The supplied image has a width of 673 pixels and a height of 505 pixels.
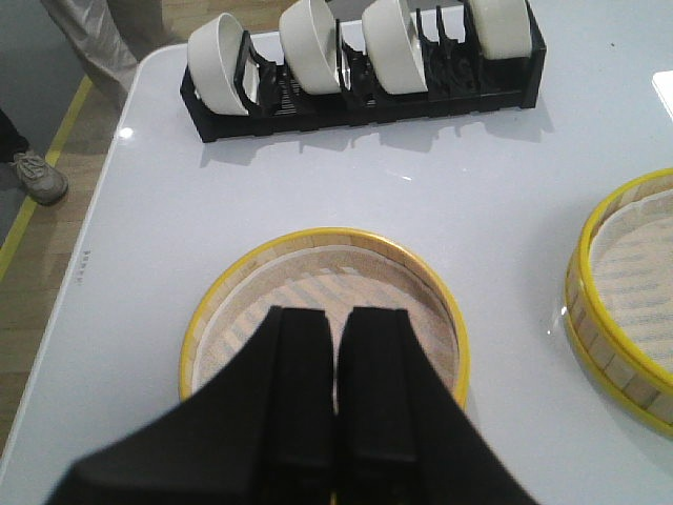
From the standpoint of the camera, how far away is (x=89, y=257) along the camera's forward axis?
0.557 metres

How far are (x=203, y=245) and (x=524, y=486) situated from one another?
1.200 ft

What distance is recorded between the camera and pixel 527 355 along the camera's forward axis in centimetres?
42.5

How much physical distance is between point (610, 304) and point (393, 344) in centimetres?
37.3

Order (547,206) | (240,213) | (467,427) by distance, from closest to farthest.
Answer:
(467,427) < (547,206) < (240,213)

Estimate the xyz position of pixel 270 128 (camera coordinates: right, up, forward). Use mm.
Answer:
(-81, 122, 630)

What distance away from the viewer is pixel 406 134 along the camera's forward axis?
1.982 feet

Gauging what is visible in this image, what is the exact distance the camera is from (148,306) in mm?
508

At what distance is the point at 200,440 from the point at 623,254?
1.466ft

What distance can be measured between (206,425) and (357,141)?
21.78 inches

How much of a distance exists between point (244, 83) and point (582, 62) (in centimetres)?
41.3

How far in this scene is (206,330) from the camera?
1.426 ft

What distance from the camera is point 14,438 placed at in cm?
44.4

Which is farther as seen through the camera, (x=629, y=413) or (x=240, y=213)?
(x=240, y=213)

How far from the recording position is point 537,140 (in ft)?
1.862

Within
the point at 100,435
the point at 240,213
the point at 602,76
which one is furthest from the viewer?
the point at 602,76

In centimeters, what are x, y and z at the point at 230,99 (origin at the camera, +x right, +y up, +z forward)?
(-12.2, 14.9, 59.3)

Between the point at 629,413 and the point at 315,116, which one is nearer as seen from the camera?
the point at 629,413

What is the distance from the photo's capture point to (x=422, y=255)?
501 millimetres

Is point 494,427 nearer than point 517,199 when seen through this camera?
Yes

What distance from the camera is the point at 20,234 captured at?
178.6cm

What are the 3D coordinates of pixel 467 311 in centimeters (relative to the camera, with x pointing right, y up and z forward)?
(11.5, -7.3, 45.7)

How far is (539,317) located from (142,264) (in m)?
0.391
